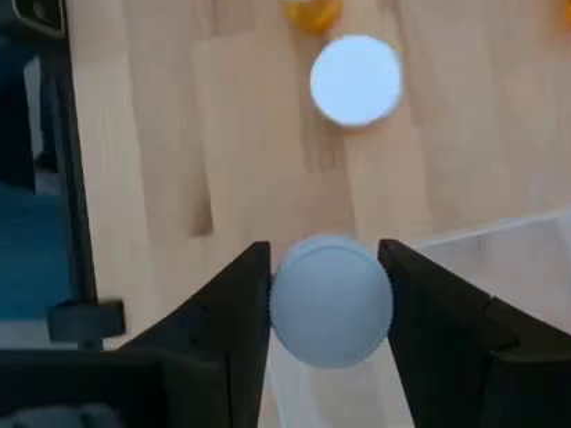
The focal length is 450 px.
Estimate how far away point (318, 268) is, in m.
0.09
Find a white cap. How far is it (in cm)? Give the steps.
Pixel: (330, 324)
Edges: (331, 234), (331, 367)
Apparent size = 367 - 234 = 133 px
Physical size ≈ 2.6 cm
Depth = focal length · physical size / apparent size = 450 · 2.6 / 133 = 8.8 cm
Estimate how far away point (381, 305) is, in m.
0.09
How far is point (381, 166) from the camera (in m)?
0.28
